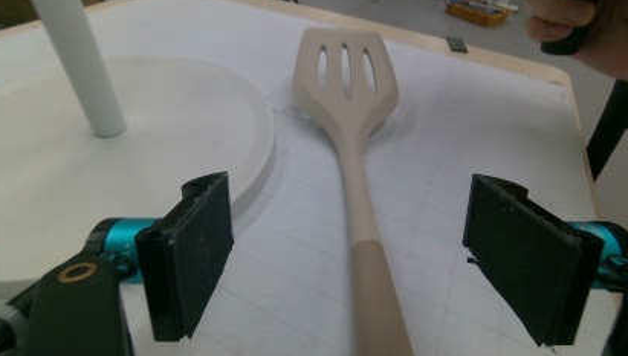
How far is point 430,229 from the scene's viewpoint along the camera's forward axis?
18.4 centimetres

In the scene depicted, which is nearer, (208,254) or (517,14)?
(208,254)

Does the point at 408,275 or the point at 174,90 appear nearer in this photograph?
the point at 408,275

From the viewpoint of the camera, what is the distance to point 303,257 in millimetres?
165

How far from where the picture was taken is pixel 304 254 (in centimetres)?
16.7

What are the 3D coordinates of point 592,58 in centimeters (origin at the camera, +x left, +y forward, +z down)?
(-19.6, 23.0, -8.4)

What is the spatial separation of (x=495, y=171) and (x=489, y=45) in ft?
7.547

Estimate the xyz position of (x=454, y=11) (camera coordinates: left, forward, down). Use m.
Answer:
(-1.054, 2.458, -1.248)

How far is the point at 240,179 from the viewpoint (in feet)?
0.606

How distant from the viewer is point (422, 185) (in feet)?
0.685

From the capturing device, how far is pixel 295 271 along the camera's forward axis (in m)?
0.160

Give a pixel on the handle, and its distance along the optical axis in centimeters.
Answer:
(365, 252), 16.4 centimeters

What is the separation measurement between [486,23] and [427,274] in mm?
2729

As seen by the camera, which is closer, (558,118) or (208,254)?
(208,254)

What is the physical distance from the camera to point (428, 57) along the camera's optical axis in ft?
1.152

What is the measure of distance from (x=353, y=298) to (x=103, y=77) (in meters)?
0.177

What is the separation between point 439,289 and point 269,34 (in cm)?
31.4

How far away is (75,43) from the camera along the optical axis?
16.4cm
